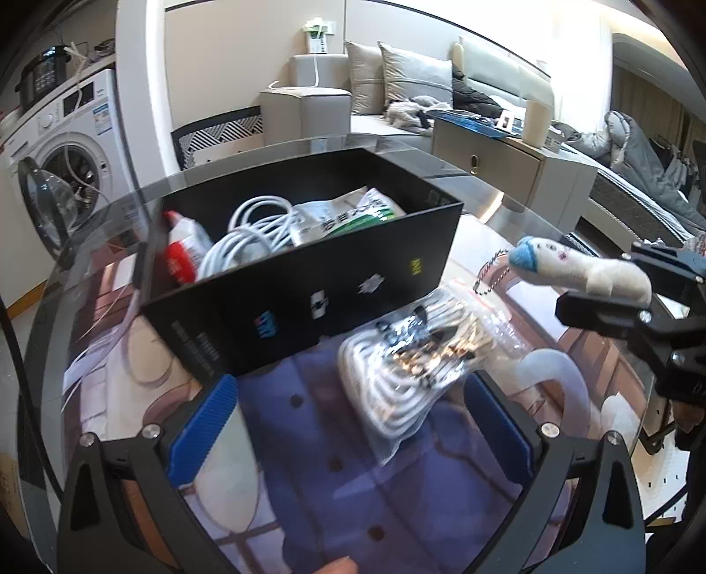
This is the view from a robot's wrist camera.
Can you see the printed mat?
yes
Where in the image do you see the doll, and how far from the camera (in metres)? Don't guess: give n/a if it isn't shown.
(583, 270), 0.10 meters
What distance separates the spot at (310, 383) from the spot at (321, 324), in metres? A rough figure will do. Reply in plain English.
Somewhere around 0.03 meters.
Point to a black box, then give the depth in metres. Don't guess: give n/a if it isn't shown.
(309, 283), 0.13 meters
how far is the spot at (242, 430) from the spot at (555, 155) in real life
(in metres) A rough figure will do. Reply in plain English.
Just about 0.89 meters.
